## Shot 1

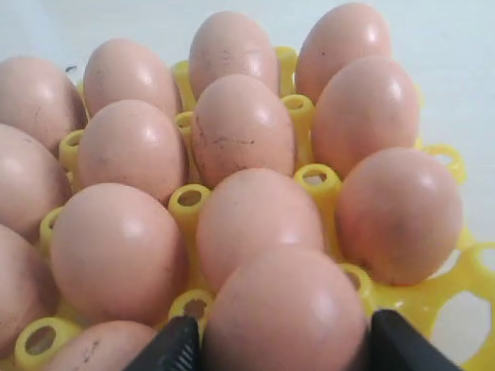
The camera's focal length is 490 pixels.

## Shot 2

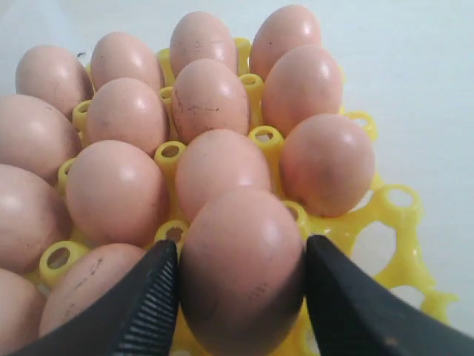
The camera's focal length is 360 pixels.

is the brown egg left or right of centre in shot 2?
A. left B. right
B
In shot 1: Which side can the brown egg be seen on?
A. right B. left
A
